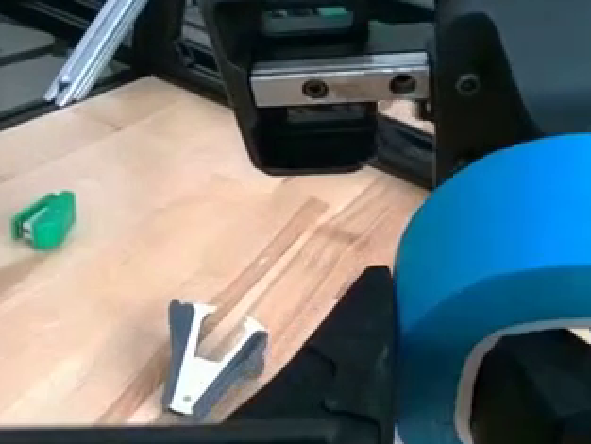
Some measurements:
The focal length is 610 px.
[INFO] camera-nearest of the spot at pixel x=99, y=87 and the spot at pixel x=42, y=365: The spot at pixel x=42, y=365.
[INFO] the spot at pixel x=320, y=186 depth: 49 cm.
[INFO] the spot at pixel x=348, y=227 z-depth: 45 cm.
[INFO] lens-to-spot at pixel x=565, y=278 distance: 7 cm.
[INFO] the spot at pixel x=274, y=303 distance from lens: 37 cm.
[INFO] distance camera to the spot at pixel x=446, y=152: 13 cm.
